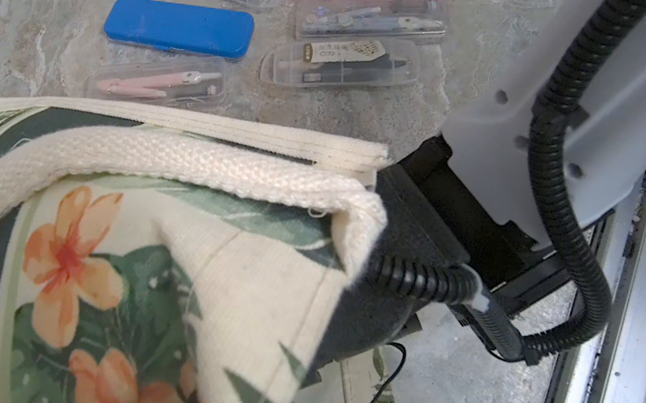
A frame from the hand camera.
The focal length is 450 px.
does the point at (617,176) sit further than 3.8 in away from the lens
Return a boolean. True
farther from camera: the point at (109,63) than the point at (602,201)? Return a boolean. True
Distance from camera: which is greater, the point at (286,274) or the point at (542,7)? The point at (542,7)
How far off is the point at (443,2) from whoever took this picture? Approximately 17.9 in
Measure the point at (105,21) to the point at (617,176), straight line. Approximately 17.9 in
